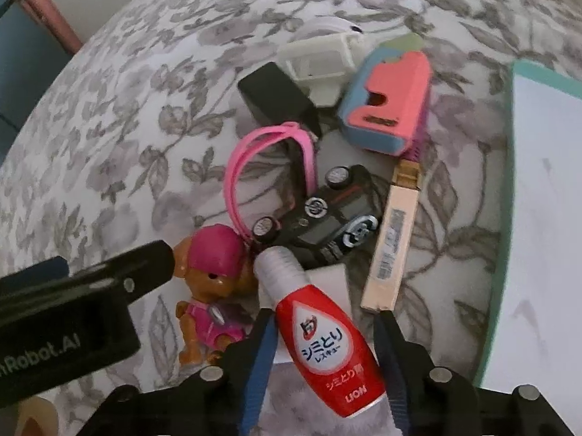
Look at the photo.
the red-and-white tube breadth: 0.025 m
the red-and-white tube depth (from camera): 0.102 m
